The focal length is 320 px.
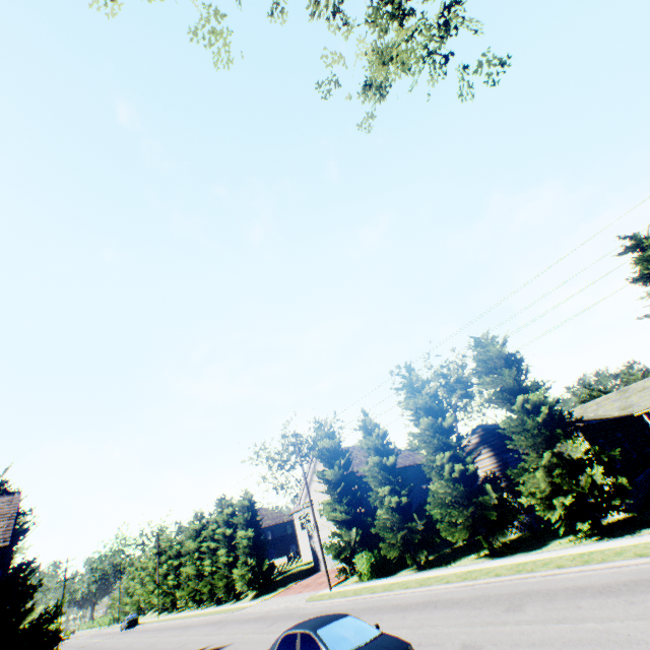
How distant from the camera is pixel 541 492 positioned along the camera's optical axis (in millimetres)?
15883

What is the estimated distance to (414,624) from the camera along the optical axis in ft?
38.1

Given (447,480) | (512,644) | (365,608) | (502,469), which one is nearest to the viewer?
(512,644)

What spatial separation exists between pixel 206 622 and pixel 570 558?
32323 millimetres

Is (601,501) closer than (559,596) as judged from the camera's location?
No

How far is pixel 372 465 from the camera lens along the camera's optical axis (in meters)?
23.5

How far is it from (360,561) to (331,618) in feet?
55.5

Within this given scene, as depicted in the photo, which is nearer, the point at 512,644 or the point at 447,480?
the point at 512,644

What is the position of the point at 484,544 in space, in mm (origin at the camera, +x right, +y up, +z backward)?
(8198, -11269, -16656)

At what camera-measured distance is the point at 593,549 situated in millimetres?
12750

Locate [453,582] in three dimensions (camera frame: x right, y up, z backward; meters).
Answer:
(5.87, -11.76, -14.84)

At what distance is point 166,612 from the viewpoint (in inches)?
2173

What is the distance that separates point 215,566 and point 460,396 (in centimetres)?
4044

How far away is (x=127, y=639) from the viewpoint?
37.5 metres

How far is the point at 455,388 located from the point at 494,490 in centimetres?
2298

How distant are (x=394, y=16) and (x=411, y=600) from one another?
21.3m

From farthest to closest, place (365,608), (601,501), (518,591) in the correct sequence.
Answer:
(365,608) → (601,501) → (518,591)

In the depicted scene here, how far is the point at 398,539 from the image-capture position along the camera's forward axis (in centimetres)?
2078

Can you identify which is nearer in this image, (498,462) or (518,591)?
(518,591)

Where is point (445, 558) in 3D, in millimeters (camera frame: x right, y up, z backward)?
(7950, -15397, -21469)

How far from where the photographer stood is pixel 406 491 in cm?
2388

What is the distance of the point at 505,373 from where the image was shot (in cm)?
1795

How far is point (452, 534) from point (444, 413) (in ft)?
22.1
